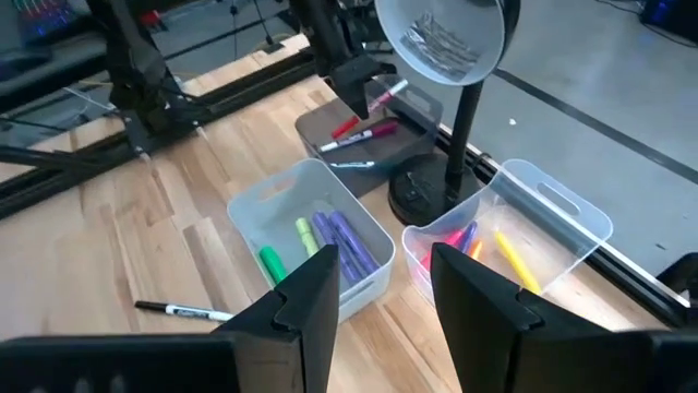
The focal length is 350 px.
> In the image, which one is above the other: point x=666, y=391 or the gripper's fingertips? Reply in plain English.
In the image, the gripper's fingertips are above point x=666, y=391.
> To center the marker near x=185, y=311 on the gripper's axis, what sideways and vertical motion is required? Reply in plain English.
Just 8.8 inches to the left and 9.2 inches down.
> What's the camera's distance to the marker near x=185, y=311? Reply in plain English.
The depth is 17.3 inches.
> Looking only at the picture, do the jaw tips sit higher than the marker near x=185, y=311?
Yes.
